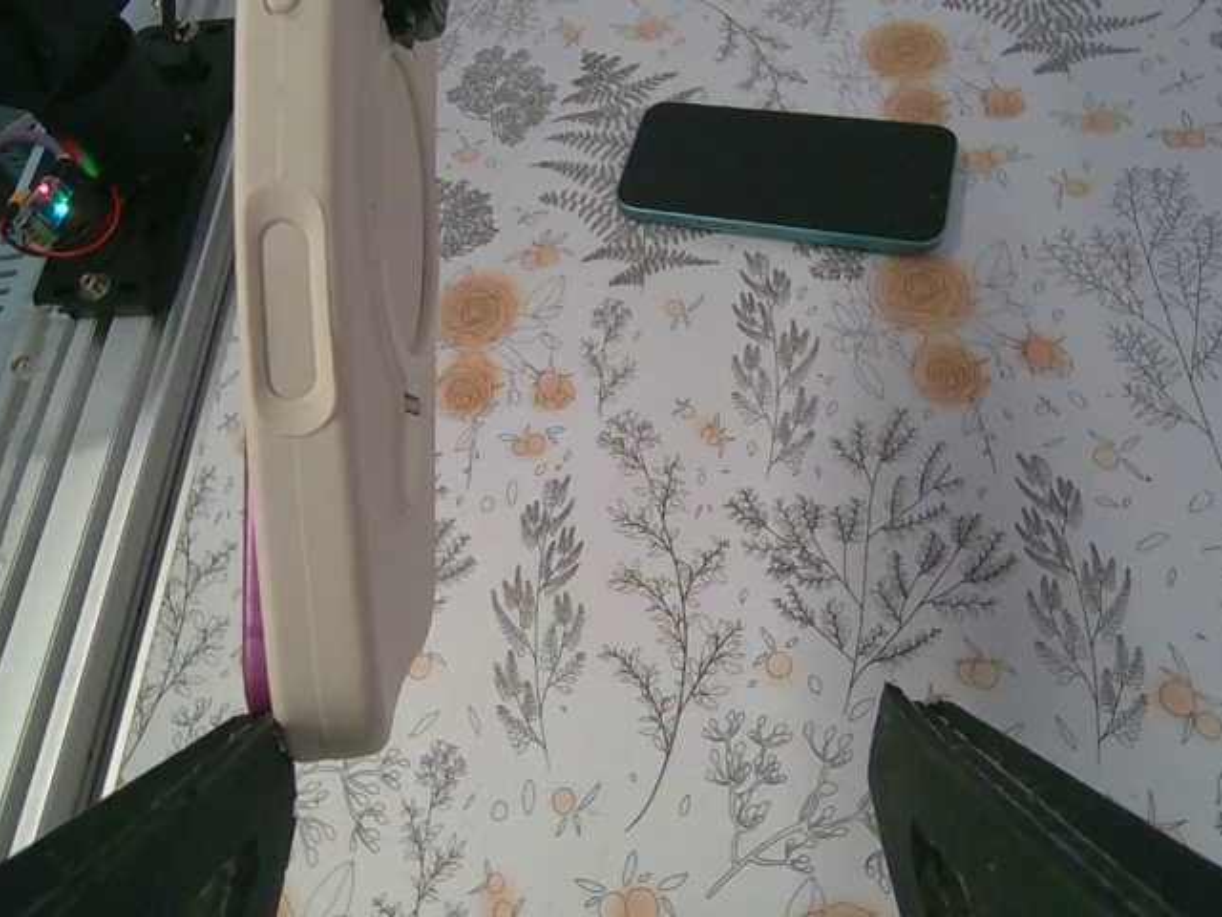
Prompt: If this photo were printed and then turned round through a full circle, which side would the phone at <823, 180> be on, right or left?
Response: right

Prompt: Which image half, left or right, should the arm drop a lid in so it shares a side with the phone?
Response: right

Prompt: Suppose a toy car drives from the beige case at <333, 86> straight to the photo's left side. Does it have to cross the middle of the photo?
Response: no

